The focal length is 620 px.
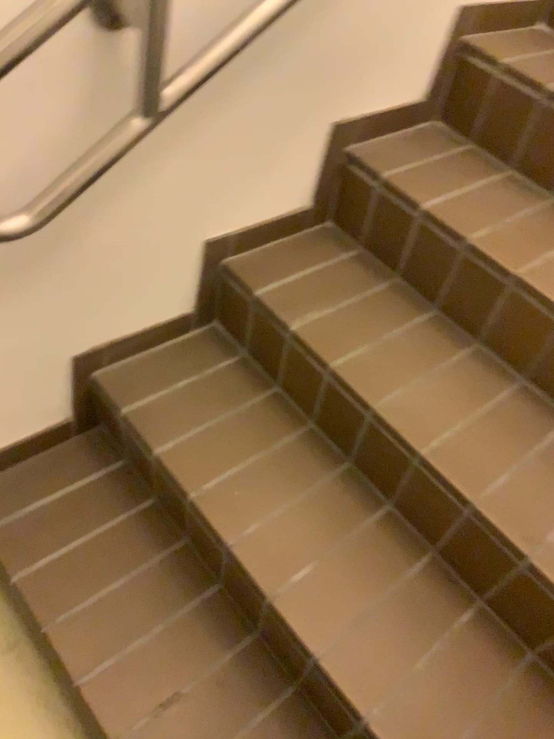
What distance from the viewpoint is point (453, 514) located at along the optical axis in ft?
3.23

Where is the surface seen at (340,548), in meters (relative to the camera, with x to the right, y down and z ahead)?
(0.11, 0.31, 1.04)

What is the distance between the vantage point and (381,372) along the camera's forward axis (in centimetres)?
108

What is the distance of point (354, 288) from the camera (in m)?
1.24

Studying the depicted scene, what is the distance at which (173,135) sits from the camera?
0.96 m

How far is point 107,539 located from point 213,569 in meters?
0.21

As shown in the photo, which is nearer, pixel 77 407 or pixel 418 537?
pixel 418 537

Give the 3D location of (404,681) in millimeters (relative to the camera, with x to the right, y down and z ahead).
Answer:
(188, 470, 913)

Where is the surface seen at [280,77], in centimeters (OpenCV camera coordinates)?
(1, -46, 100)

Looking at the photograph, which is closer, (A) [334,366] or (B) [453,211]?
(A) [334,366]

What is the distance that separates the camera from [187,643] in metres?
1.06

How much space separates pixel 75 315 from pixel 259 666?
67 cm

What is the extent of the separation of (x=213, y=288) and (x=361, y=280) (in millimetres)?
297

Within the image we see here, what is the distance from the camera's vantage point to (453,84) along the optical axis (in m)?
1.30

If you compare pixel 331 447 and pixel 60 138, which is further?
pixel 331 447

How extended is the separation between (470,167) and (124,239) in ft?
2.41

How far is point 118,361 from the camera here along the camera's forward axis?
1211 millimetres

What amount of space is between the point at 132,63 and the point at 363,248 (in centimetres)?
64

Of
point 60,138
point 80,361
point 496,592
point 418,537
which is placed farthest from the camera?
point 80,361

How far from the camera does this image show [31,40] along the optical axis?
65 cm

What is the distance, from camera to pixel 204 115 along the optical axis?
96 cm

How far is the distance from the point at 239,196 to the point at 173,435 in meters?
0.45

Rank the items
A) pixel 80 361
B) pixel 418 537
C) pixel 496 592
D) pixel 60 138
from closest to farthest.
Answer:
pixel 60 138, pixel 496 592, pixel 418 537, pixel 80 361
